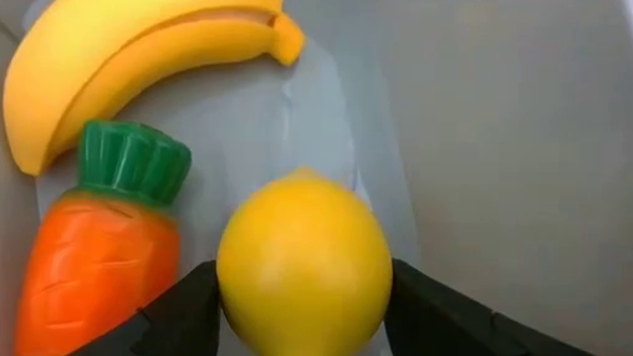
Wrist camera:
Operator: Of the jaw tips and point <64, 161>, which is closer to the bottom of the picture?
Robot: The jaw tips are closer to the bottom edge than point <64, 161>.
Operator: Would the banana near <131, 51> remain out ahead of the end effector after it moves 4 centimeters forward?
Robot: No.
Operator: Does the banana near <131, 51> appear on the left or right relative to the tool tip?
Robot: The banana near <131, 51>? left.
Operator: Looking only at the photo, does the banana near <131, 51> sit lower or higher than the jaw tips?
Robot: The banana near <131, 51> is higher in the photo.
